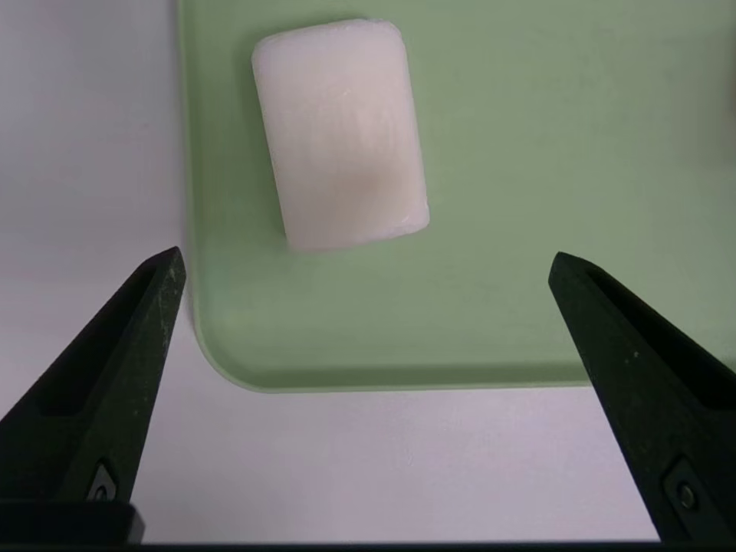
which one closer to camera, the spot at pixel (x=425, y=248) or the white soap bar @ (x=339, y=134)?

The white soap bar @ (x=339, y=134).

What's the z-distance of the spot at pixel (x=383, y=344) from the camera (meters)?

Roughly 0.238m.

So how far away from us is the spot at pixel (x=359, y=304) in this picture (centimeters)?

Roughly 23.4cm.

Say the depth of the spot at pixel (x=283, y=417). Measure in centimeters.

Roughly 23.9cm.

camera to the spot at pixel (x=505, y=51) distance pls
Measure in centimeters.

Roughly 22.3cm.

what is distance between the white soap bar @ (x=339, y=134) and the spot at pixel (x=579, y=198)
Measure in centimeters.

Roughly 11.9cm.

